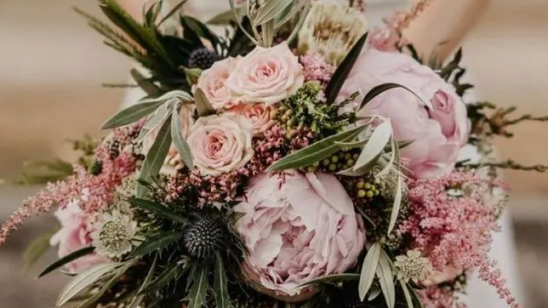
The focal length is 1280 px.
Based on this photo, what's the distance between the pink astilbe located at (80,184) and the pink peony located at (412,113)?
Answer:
The distance separating the pink astilbe located at (80,184) and the pink peony located at (412,113) is roughly 9.4 inches.
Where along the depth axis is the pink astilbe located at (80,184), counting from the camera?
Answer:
The camera is separated from the pink astilbe located at (80,184) by 35.7 inches.
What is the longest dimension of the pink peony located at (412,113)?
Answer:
Physically, the pink peony located at (412,113) is about 3.9 inches in length.
